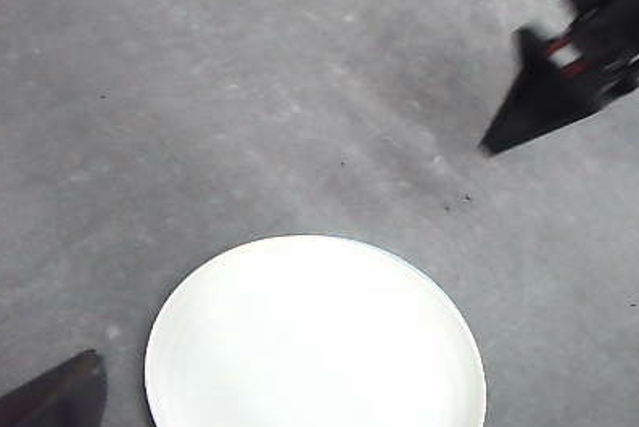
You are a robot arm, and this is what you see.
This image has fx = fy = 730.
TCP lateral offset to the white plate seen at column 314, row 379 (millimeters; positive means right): -42
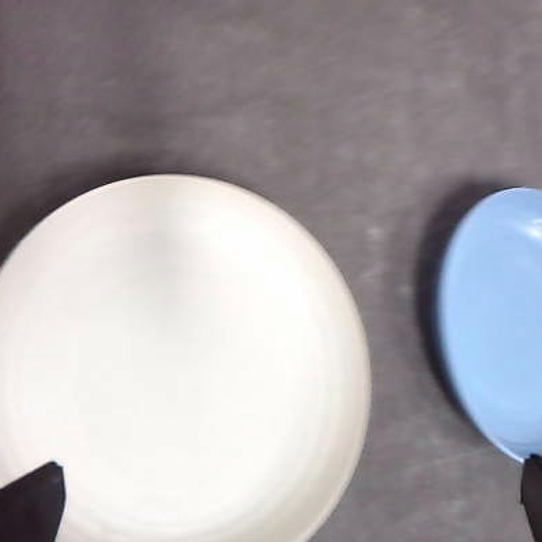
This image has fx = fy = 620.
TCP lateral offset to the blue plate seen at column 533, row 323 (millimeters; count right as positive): +178
